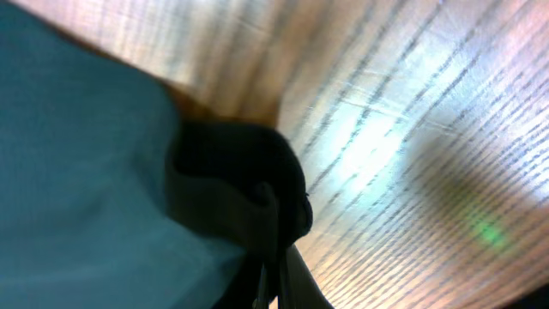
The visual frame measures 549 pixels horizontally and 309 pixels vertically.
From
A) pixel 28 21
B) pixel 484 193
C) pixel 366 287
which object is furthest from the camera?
pixel 366 287

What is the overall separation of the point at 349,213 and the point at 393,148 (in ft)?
0.116

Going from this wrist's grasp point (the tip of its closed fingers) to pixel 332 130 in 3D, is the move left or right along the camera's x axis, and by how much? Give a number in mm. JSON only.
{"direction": "right", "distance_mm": 22}

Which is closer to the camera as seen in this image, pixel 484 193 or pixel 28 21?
pixel 28 21

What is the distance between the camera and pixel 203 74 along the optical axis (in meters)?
0.094

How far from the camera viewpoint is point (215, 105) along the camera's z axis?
0.328ft

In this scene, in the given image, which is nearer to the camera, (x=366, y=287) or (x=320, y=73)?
(x=320, y=73)

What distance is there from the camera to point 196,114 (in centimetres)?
10.2

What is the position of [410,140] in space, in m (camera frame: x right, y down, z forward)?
(0.051, -0.005, 0.102)

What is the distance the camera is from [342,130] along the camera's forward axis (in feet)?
0.334

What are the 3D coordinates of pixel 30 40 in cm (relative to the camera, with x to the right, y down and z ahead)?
(-8.0, -3.7, 9.1)

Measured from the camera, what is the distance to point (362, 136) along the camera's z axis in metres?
0.102

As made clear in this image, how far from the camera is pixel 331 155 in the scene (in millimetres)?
108

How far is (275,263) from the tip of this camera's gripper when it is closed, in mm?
18

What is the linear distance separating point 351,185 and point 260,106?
0.050 metres

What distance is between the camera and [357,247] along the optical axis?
0.132 m

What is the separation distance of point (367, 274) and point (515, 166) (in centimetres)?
8.1

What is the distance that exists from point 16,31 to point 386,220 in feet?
0.505

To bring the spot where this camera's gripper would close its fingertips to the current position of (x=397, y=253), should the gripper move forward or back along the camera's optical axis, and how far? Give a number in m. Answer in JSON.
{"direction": "forward", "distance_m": 0.038}

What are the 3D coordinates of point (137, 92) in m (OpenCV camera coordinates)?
(-0.047, -0.021, 0.098)

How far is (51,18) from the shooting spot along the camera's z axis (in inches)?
3.48

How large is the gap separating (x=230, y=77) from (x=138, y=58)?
0.103 ft

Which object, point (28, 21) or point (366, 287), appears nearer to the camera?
point (28, 21)

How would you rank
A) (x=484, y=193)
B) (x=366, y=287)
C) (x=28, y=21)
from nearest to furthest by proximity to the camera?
(x=28, y=21), (x=484, y=193), (x=366, y=287)

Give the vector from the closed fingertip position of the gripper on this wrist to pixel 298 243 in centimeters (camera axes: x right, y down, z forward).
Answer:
(1.3, 0.8, 3.8)

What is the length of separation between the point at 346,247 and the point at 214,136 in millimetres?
82

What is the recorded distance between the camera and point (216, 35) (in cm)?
8.8
